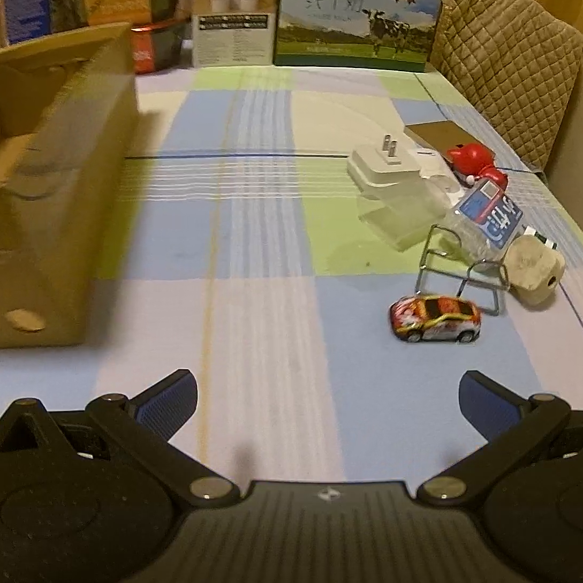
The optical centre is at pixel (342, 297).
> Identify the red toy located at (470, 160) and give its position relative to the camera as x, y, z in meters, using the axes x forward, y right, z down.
0.390, 0.147, -0.121
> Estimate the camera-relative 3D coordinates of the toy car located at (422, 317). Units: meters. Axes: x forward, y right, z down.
0.256, 0.061, 0.027
